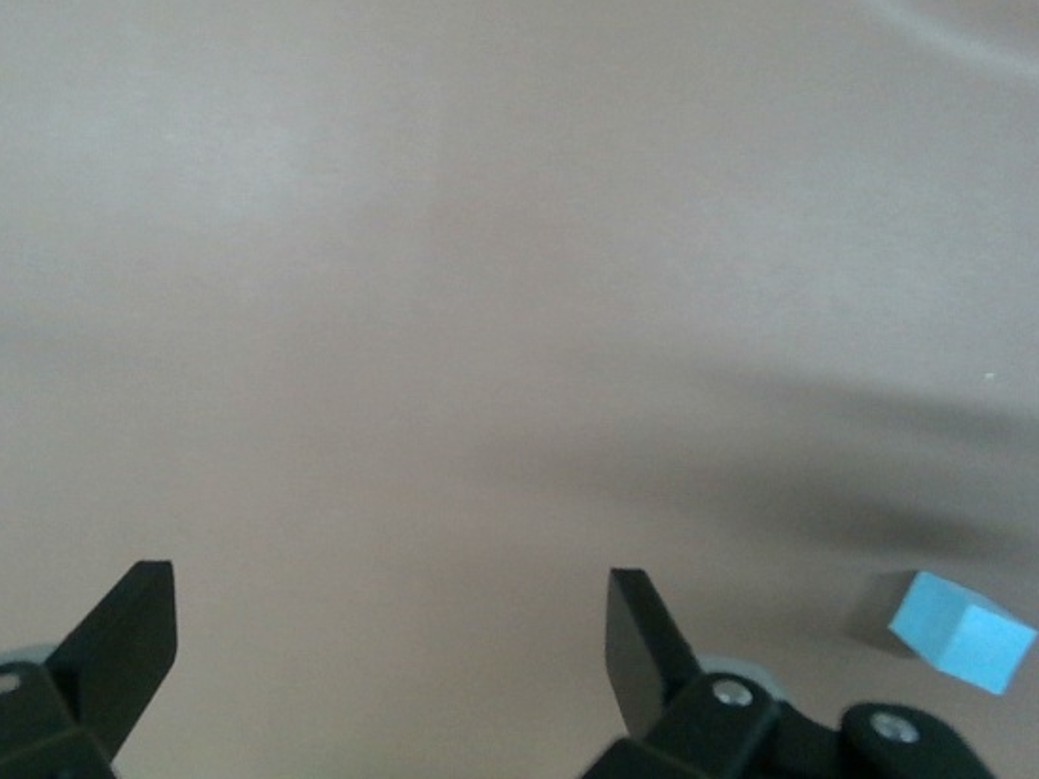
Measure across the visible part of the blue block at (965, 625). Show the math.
Real size ≈ 6.6 cm
Edge pixels: (942, 671), (981, 595)
Apparent size = √((981 - 942)² + (671 - 595)²) = 85 px
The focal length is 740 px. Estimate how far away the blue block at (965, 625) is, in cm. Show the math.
Distance = focal length × real size / apparent size = 740 × 6.6 / 85 = 57.5 cm
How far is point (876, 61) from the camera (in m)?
0.57
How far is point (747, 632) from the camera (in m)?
0.62
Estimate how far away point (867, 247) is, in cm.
58.8
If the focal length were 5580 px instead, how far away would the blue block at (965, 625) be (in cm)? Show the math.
Distance = focal length × real size / apparent size = 5580 × 6.6 / 85 = 433.3 cm
